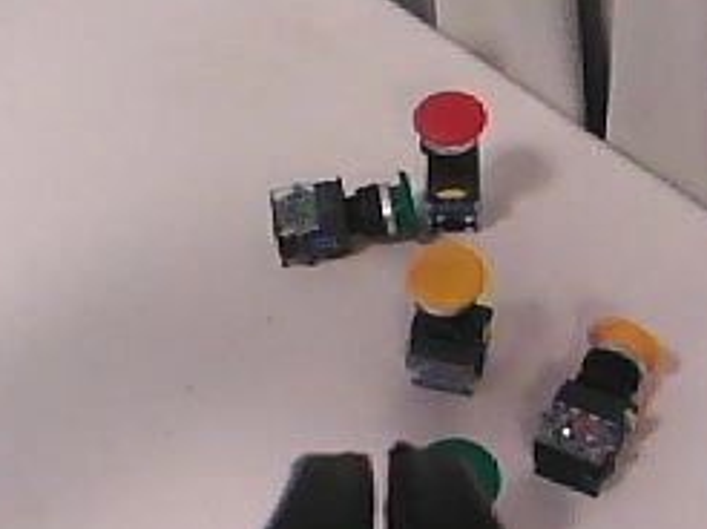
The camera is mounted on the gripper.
From the camera, how far is the yellow button seen at (449, 274)?
A) 26.3 inches B) 17.0 inches C) 40.6 inches
Answer:
A
For a two-finger grasp, how wide is the yellow button seen at (449, 274)?
A) 13.7 inches B) 6.5 inches C) 3.0 inches D) 1.4 inches
Answer:
D
